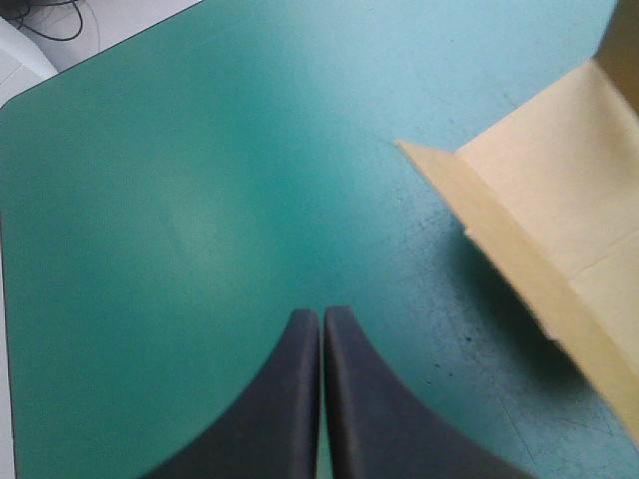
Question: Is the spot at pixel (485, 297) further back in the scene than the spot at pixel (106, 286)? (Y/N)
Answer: N

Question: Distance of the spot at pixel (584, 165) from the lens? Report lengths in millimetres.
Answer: 371 mm

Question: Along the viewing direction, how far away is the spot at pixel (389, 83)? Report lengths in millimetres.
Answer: 440 mm

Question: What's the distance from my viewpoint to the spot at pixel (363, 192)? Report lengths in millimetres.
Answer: 415 mm

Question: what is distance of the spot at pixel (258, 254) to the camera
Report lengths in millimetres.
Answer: 425 mm

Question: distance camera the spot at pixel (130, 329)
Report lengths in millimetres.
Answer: 437 mm

